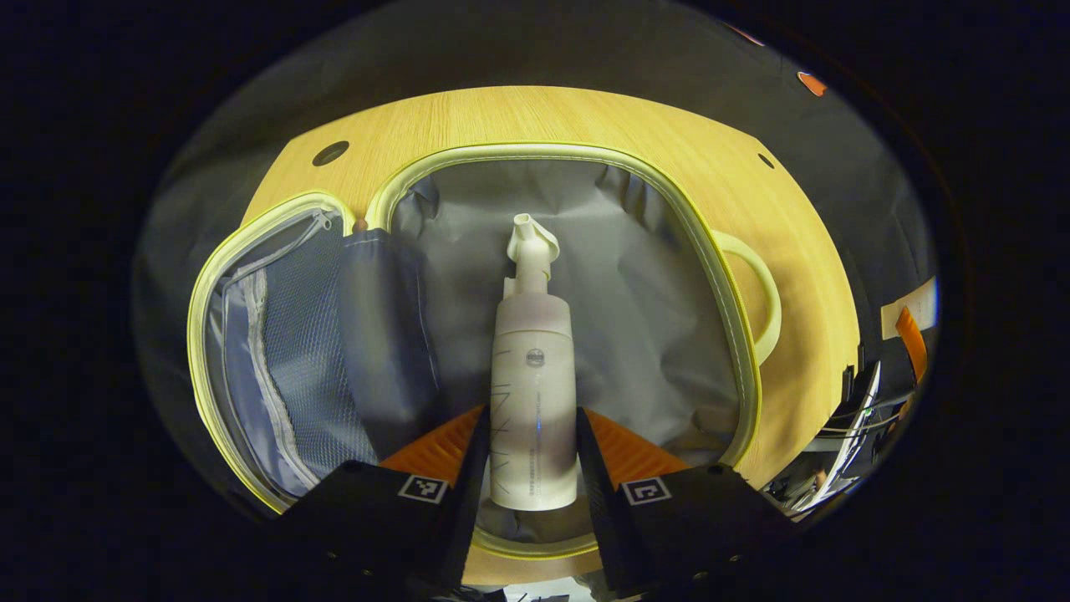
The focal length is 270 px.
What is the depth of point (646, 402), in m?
0.188
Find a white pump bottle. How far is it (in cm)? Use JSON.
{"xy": [532, 362], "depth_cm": 13.6}
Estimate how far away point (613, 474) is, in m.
0.078
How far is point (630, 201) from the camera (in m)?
0.204
